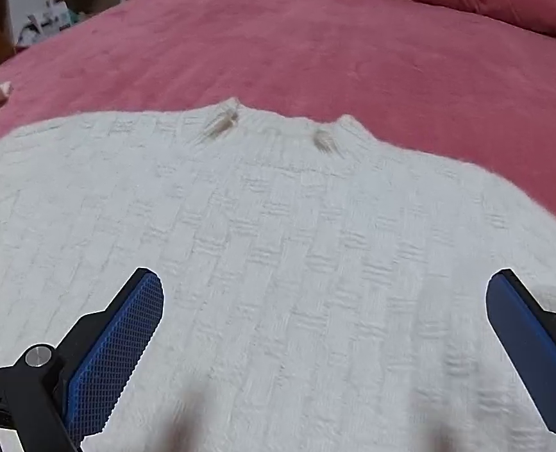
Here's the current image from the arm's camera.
In this photo, of the spot at pixel x=340, y=327 and the spot at pixel x=325, y=218, the one closer to the camera is the spot at pixel x=340, y=327.
In this photo, of the spot at pixel x=506, y=366 and the spot at pixel x=113, y=58, the one closer to the camera is the spot at pixel x=506, y=366.
In this photo, of the spot at pixel x=71, y=365 and the spot at pixel x=230, y=234, the one closer to the camera is the spot at pixel x=71, y=365.
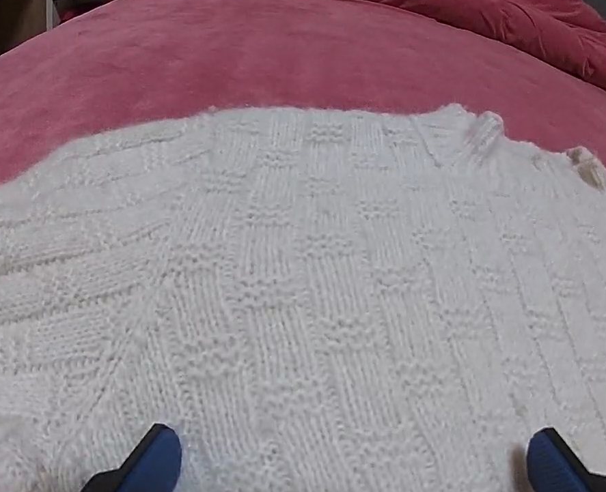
In this photo, of the spot at pixel x=208, y=353 and the spot at pixel x=554, y=3, the one closer to the camera is the spot at pixel x=208, y=353.
In this photo, of the spot at pixel x=27, y=307 and the spot at pixel x=309, y=230, the one closer to the camera is the spot at pixel x=27, y=307.
In this photo, of the spot at pixel x=164, y=186 and the spot at pixel x=544, y=400, the one closer to the camera is the spot at pixel x=544, y=400.
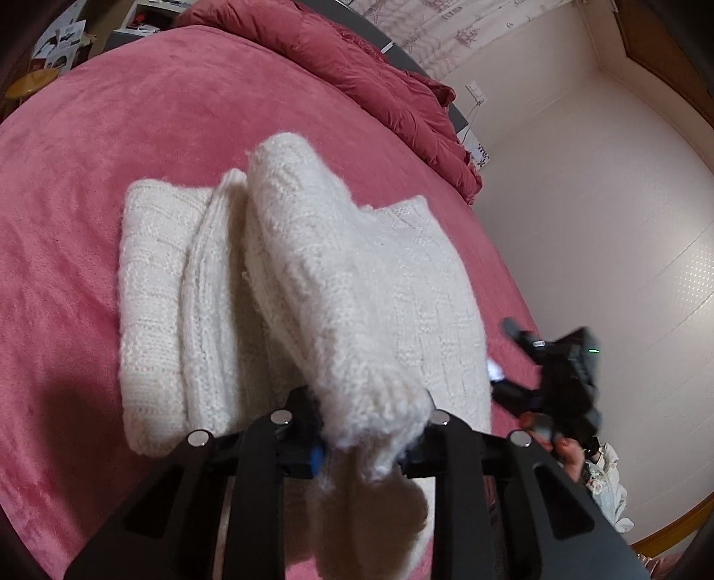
In this photo, of the spot at pixel x=144, y=356 and the spot at pixel x=522, y=177, the one closer to the camera is the spot at pixel x=144, y=356.
In this photo, of the spot at pixel x=463, y=437 and the spot at pixel x=318, y=214, the one closer to the camera is the spot at pixel x=463, y=437.
In this photo, of the spot at pixel x=152, y=232 and the spot at pixel x=324, y=428, the one closer to the camera is the spot at pixel x=324, y=428.
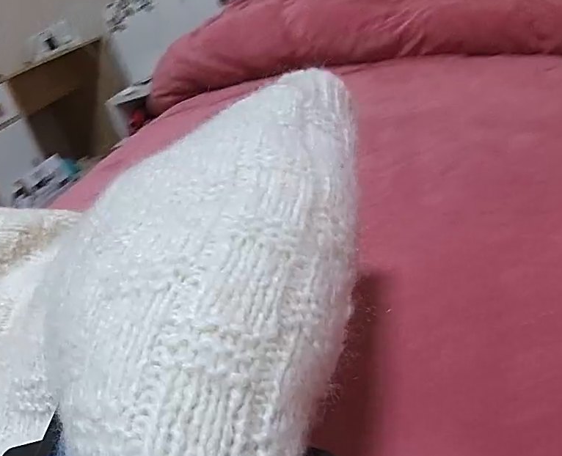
In this photo, of the spot at pixel x=276, y=72 and the spot at pixel x=533, y=424, the one closer to the camera is the spot at pixel x=533, y=424.
In this photo, of the spot at pixel x=60, y=94 and the spot at pixel x=406, y=355, the one closer to the camera is the spot at pixel x=406, y=355.
In this photo, of the spot at pixel x=144, y=392 and the spot at pixel x=403, y=325, the one closer to the camera is the spot at pixel x=144, y=392.
